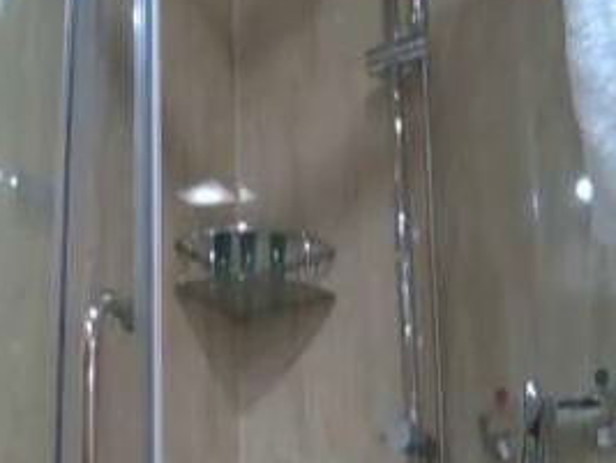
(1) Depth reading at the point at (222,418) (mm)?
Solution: 1309 millimetres
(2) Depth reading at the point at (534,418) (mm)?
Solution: 1077 millimetres
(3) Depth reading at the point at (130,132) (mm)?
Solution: 602 millimetres
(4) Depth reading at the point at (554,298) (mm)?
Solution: 1129 millimetres
